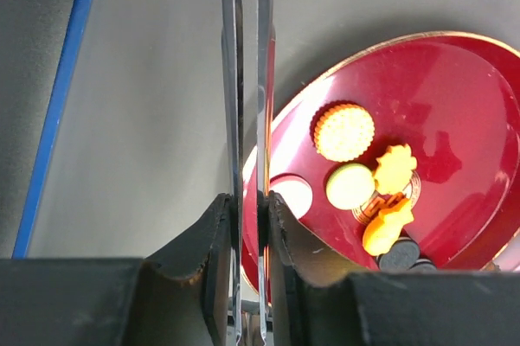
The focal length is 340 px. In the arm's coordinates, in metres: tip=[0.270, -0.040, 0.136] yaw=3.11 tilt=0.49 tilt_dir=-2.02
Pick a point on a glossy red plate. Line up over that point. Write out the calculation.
Glossy red plate: at (438, 92)
Spot straight below the gripper: (217, 117)
Error right in the picture: about 0.185 m
Error up in the picture: about 0.011 m
Picture right, in the arm's axes = (cos(yaw), sin(yaw)) = (cos(3.11), sin(3.11)) = (-1.000, 0.032)
Picture up, in the arm's axes = (-sin(yaw), cos(yaw)) = (-0.032, -1.000)
Move = error right * picture right + error up * picture up = 0.185 * (-1.000, 0.032) + 0.011 * (-0.032, -1.000) = (-0.185, -0.005) m
Goal = tip + move = (0.270, -0.040) + (-0.185, -0.005) = (0.085, -0.045) m
Distance to move = sqrt((-0.185)^2 + (-0.005)^2) = 0.185 m
Lined up before the move (within 0.02 m)? 0.185 >= 0.02, so no
